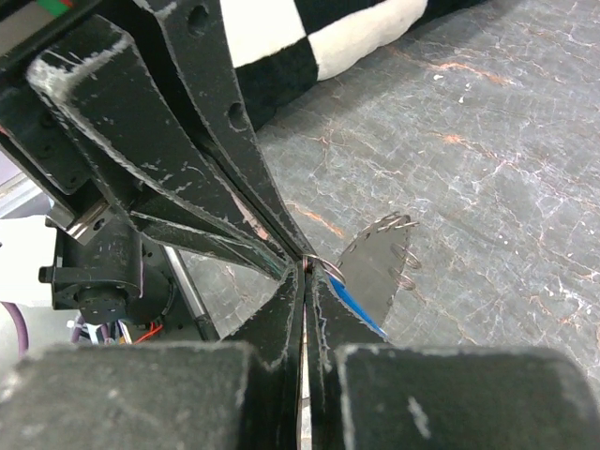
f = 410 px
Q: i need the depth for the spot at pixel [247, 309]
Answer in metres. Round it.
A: 0.43 m.
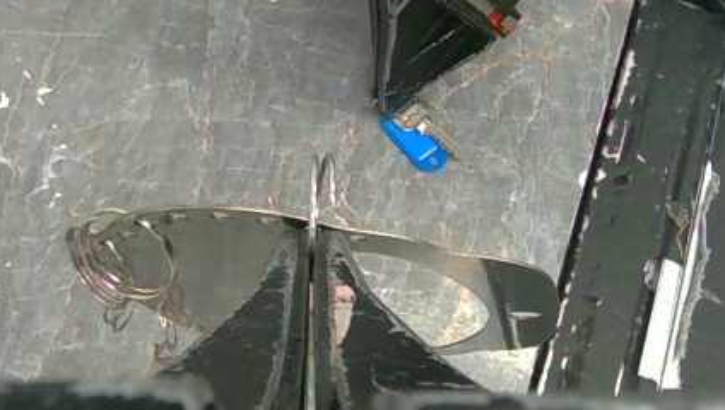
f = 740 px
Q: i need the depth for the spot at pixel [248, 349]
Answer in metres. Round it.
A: 0.09 m.
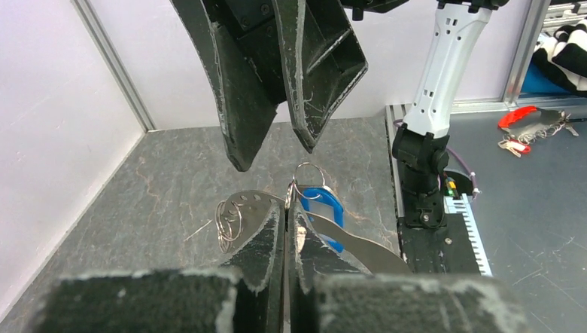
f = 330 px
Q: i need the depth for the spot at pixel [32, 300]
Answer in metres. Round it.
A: 0.60 m.
